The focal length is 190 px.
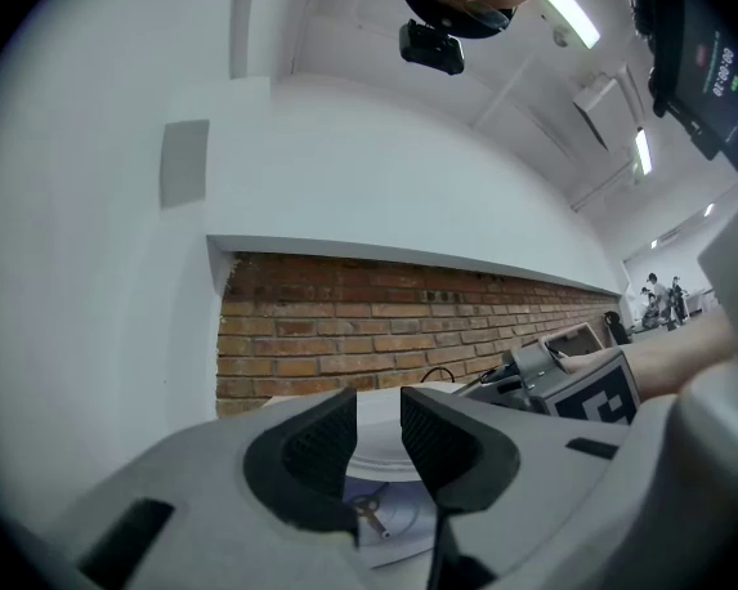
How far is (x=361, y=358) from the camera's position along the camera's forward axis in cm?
59.0

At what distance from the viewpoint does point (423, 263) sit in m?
0.707

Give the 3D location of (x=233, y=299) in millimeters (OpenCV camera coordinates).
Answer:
(-419, 14, 537)

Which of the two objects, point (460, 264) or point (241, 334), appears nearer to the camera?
point (241, 334)

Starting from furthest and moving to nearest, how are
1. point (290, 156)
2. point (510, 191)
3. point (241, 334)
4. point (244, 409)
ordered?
point (510, 191)
point (290, 156)
point (241, 334)
point (244, 409)

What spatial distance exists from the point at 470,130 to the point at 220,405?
253.0 cm

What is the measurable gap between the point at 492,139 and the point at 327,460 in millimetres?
2698

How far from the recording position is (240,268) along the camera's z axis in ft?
1.882

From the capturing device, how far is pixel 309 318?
0.589 meters

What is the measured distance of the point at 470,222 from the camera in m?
0.759

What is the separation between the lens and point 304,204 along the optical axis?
54.3 centimetres

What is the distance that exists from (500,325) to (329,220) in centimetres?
87.3

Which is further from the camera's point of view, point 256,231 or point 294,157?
point 294,157

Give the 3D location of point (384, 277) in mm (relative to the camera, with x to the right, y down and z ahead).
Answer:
(57, -65, 717)

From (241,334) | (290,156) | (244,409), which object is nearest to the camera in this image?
(244,409)

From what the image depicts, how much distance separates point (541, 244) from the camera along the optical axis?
3.191 ft

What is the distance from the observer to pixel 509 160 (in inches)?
56.59

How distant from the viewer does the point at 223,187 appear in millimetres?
478

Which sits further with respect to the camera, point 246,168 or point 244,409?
point 246,168

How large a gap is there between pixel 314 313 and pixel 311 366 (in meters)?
0.162

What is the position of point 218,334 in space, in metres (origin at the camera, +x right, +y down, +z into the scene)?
(-0.445, 0.115, 0.490)

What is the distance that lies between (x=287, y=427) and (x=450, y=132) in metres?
1.823

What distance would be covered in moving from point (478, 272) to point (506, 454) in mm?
1000
